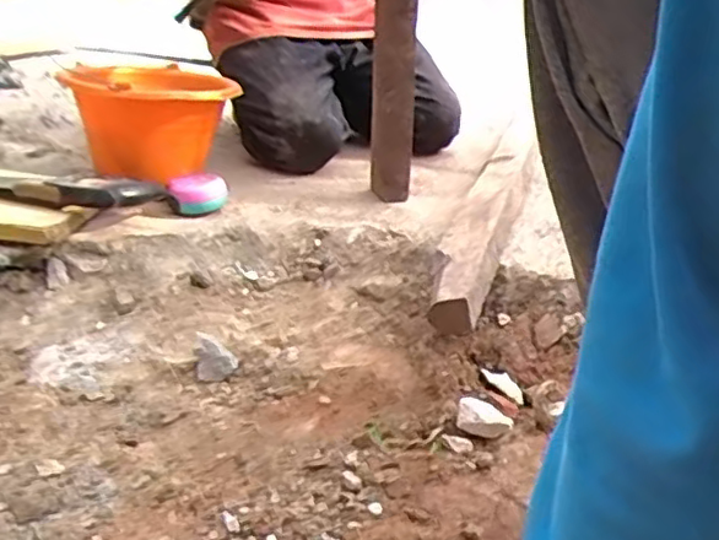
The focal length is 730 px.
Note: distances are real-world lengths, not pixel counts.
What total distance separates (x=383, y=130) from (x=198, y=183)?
0.282m

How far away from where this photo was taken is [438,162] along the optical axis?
4.305ft

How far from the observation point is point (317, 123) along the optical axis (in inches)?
45.47

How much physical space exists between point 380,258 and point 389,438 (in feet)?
1.028

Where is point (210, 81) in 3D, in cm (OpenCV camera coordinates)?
(-24.3, -30.7, 118.2)

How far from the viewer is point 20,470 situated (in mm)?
688

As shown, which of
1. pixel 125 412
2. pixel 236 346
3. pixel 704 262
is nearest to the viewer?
pixel 704 262

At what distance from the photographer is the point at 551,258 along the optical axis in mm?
949

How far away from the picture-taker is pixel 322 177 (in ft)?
4.049

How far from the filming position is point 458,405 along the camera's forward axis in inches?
30.50

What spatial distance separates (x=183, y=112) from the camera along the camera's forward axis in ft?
3.401

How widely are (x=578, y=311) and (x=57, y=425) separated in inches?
24.00

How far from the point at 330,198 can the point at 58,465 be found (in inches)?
22.92

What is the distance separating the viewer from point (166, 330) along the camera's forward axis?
0.890 m

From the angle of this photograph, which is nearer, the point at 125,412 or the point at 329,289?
the point at 125,412

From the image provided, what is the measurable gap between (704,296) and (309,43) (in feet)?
3.799

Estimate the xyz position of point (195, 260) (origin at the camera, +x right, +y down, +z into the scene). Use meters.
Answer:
(-0.221, -0.012, 0.979)

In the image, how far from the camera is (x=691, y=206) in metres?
0.247

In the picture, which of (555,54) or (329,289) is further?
(329,289)

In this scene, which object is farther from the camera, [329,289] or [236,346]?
[329,289]

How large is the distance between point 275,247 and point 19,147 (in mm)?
662

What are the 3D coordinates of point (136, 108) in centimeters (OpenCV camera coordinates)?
(-31.5, -22.8, 102.8)

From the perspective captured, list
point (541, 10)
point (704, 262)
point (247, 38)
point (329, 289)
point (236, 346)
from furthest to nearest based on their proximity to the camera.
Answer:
point (247, 38)
point (329, 289)
point (236, 346)
point (541, 10)
point (704, 262)
